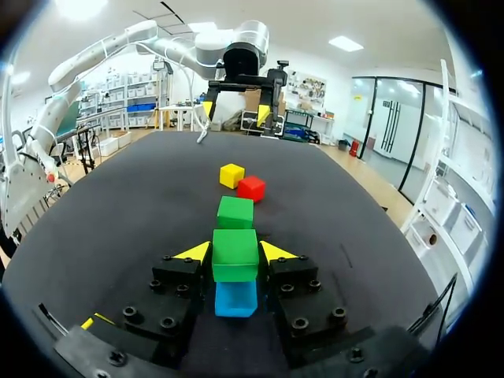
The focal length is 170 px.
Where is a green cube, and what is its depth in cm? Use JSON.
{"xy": [235, 257], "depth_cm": 9.8}
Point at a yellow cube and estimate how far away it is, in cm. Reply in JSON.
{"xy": [231, 172], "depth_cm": 27.3}
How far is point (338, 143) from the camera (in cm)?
419.7
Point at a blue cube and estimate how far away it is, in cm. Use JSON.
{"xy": [235, 297], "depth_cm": 9.9}
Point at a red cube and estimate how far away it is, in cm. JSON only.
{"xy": [250, 187], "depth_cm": 23.9}
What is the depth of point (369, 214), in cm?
24.5
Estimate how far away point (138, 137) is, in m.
3.246
